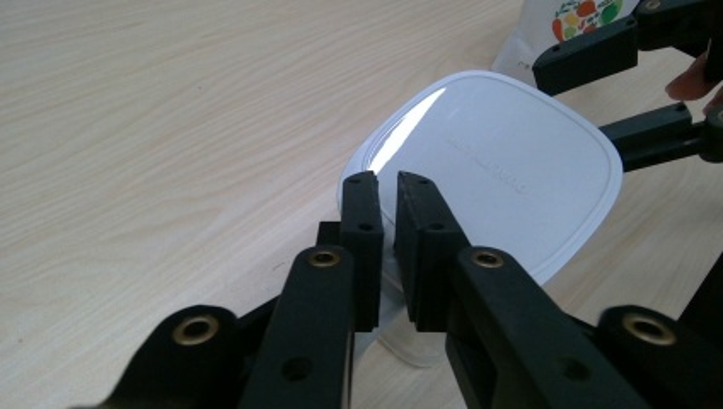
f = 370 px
range to pixel (318,31): 38.0 cm.
range to pixel (99,176): 25.6 cm.
range to pixel (120,113): 29.2 cm.
range to pixel (427,382): 19.7 cm.
